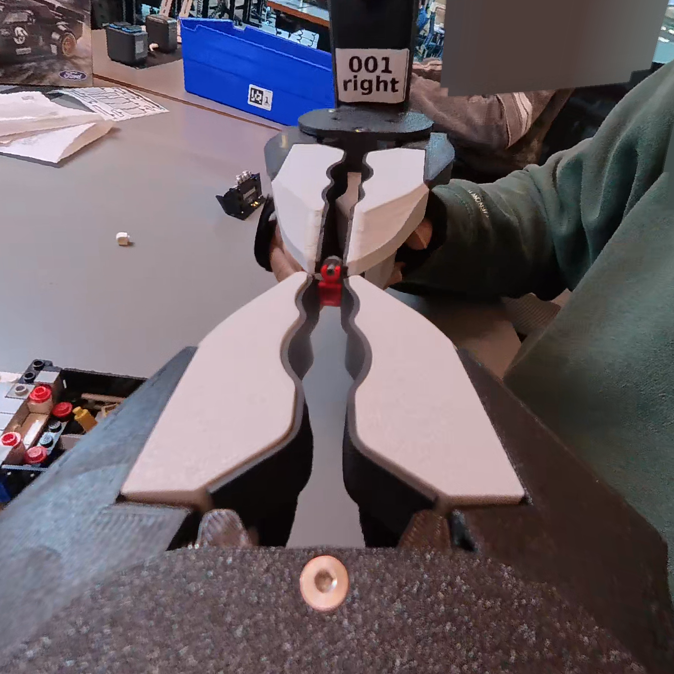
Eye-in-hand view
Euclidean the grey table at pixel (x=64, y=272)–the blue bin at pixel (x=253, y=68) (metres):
0.506
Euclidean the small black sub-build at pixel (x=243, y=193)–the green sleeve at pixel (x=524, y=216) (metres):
0.268
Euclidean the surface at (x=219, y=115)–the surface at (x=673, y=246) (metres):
0.620
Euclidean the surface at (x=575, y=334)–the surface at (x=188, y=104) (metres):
0.639
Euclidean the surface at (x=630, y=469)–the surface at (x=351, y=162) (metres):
0.213
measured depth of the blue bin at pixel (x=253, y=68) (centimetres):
59.9
